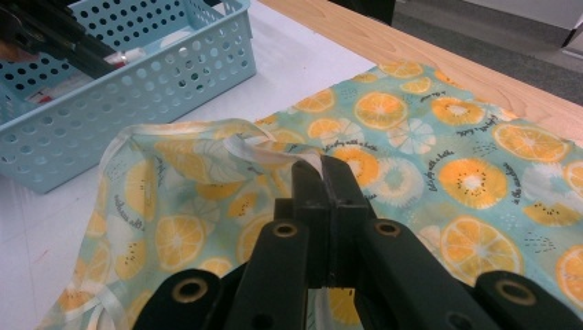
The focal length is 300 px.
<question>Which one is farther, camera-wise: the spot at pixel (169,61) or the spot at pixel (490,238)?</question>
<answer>the spot at pixel (169,61)</answer>
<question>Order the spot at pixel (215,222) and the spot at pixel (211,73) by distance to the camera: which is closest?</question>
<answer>the spot at pixel (215,222)</answer>
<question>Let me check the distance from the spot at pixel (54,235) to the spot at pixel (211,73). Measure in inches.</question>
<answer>8.5 inches</answer>
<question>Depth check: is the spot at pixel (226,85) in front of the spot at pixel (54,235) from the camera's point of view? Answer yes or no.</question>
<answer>no</answer>
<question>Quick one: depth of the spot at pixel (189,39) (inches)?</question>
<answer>11.2 inches</answer>
